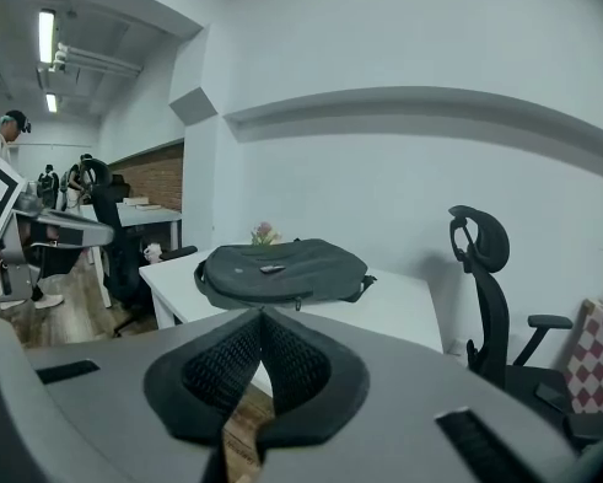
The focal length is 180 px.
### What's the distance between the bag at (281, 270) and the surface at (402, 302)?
0.360 m.

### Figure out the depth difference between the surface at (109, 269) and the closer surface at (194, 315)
0.362 m.

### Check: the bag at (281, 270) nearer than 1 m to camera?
Yep.

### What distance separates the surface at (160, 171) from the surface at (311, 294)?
2.160 m.

